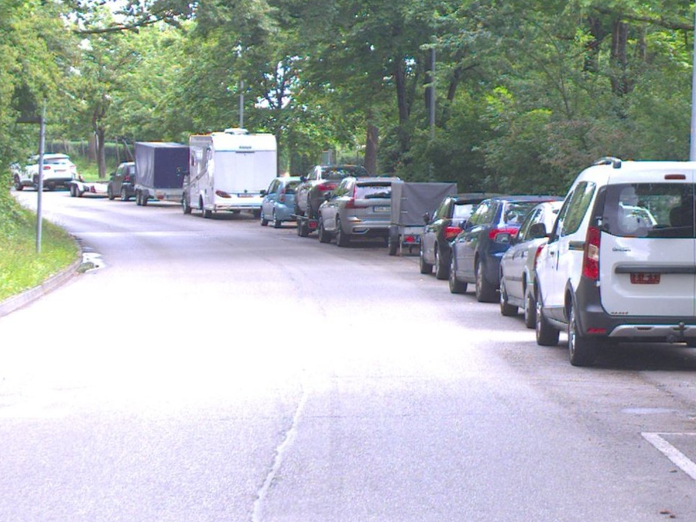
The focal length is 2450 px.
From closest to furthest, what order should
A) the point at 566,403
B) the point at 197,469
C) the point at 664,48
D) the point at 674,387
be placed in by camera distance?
the point at 197,469
the point at 566,403
the point at 674,387
the point at 664,48

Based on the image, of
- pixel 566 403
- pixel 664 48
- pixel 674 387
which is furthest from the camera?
pixel 664 48

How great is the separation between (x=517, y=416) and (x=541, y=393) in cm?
201

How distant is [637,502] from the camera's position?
1227 centimetres

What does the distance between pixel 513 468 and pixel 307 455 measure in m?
1.30

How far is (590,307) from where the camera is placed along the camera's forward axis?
21.8 metres

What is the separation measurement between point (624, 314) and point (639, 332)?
0.20 metres

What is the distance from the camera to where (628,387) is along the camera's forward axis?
19.4 metres

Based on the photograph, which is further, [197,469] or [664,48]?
[664,48]

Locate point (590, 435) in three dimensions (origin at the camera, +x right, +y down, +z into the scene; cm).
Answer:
(153, 109, 1543)

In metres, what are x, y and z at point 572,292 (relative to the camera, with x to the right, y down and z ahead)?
(2.10, 0.29, 22.87)

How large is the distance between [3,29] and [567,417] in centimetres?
2193

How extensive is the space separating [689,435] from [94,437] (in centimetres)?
375

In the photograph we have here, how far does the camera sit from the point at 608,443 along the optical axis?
1496cm

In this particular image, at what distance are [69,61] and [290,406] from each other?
76.9 ft

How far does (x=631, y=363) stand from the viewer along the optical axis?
72.9 ft

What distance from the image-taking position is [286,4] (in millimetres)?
57730

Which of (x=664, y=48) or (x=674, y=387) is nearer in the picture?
(x=674, y=387)

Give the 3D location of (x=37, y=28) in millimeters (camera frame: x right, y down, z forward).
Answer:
(-4996, -3708, 39489)

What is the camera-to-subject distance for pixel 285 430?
15.6 metres

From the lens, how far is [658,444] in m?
15.0

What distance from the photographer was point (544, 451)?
47.5ft
